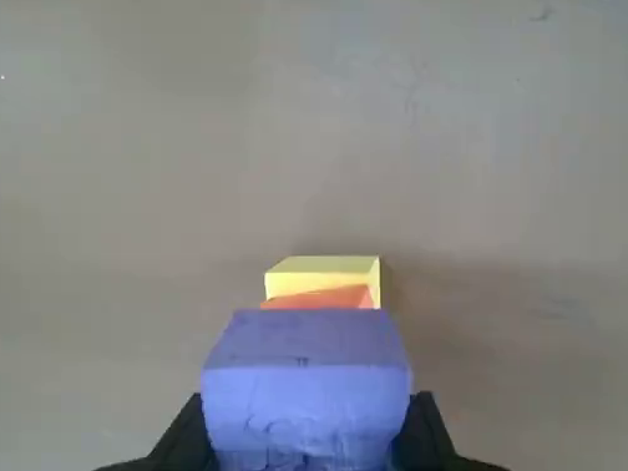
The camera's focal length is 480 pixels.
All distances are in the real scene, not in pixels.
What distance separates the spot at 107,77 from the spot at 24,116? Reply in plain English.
Straight-line distance, the spot at 107,77 to the spot at 24,116: 3 in.
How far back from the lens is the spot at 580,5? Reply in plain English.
The distance between the camera and the spot at 580,5 comes out to 11 in.
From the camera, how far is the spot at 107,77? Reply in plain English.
The camera depth at the spot at 107,77 is 13 in.
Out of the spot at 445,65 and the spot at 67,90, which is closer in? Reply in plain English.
Between the spot at 445,65 and the spot at 67,90, the one closer to the camera is the spot at 445,65.
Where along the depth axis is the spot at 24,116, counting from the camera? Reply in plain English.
The image puts the spot at 24,116 at a depth of 14 in.
